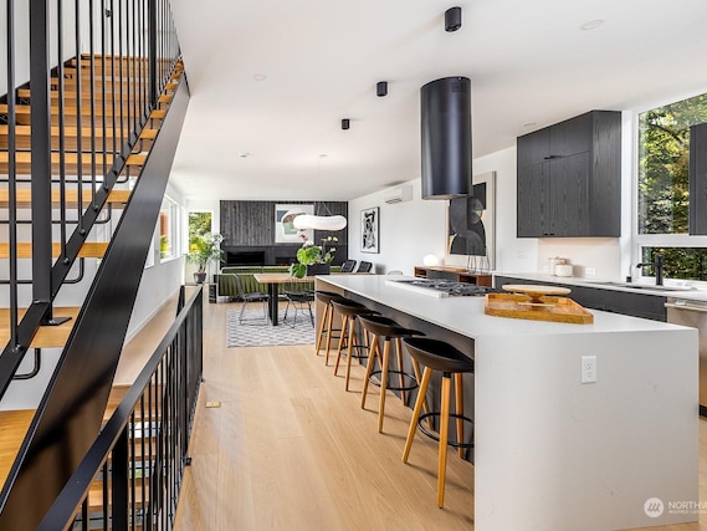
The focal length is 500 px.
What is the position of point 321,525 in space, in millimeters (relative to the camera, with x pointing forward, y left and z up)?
(2195, 143, -1142)

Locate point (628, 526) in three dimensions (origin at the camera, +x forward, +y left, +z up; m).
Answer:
(2.17, -1.18, -1.12)

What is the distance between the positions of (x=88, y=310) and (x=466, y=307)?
2.00 meters

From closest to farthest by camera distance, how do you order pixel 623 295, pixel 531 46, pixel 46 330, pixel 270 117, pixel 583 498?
pixel 46 330, pixel 583 498, pixel 531 46, pixel 623 295, pixel 270 117

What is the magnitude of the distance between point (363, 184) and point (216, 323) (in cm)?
449

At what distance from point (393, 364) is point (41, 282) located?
3.33m

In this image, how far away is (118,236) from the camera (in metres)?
1.73

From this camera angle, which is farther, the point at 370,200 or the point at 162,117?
the point at 370,200

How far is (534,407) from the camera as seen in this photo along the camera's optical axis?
207 centimetres

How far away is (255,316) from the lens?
8.46 m

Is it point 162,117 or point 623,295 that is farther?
point 623,295

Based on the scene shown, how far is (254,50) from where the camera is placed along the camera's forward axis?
129 inches

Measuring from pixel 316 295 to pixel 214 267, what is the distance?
8537 mm

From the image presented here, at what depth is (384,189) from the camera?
11250 millimetres

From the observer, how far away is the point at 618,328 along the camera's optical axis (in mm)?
2232

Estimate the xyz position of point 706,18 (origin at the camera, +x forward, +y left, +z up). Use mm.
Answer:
(2876, -2003, 1404)

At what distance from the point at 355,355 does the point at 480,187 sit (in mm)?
3423

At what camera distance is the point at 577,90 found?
416cm

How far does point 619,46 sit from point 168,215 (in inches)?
366

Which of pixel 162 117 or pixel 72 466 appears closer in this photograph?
pixel 72 466

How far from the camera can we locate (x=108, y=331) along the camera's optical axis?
1662mm

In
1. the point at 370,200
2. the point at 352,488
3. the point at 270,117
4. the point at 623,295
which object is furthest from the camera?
the point at 370,200

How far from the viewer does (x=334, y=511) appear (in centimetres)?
230
